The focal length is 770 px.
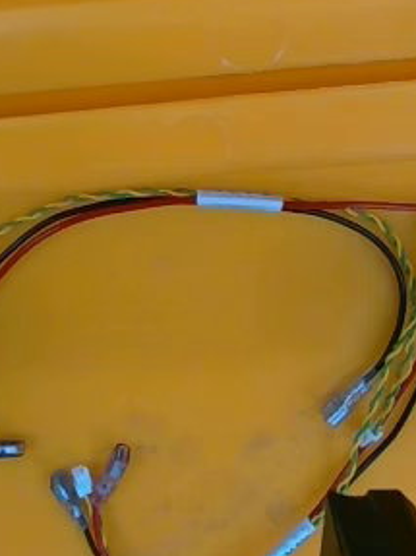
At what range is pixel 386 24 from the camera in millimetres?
126

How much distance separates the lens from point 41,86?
0.129 m

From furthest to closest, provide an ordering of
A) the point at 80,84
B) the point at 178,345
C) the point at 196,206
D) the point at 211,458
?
the point at 211,458
the point at 178,345
the point at 196,206
the point at 80,84

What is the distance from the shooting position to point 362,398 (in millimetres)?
244

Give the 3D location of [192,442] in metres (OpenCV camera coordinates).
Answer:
(-0.005, 0.050, 0.250)

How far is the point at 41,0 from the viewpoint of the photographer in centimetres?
13.0

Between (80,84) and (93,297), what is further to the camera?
(93,297)

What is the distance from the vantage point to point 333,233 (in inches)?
8.53

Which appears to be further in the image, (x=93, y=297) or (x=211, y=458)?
(x=211, y=458)

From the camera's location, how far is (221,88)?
0.131 metres

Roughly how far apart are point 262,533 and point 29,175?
6.82 inches

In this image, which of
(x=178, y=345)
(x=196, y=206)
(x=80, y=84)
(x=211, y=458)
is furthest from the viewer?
(x=211, y=458)

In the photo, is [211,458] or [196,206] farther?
[211,458]

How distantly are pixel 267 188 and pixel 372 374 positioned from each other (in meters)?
0.068

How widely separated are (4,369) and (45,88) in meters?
0.124

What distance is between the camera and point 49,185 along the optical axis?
0.138 metres

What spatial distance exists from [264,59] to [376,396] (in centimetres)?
14.1

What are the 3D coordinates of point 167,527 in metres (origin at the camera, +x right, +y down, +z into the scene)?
(-0.014, 0.080, 0.266)

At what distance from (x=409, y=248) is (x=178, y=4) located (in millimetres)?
119

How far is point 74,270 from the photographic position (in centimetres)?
21.8

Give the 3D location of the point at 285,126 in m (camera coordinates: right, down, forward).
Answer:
(0.014, -0.027, 0.134)

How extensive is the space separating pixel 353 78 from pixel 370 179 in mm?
80

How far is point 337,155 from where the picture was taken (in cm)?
13.8
